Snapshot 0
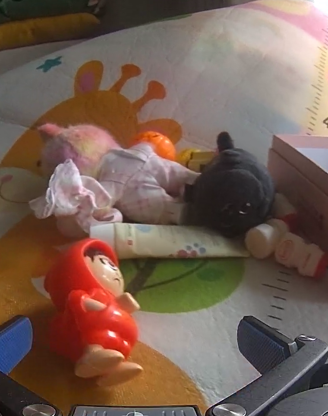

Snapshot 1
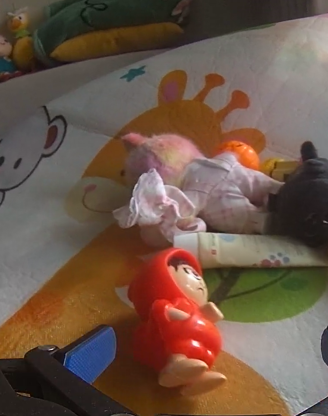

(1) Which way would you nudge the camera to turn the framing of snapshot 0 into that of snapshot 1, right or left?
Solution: Left
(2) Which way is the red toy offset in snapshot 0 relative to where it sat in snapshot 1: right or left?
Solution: Left
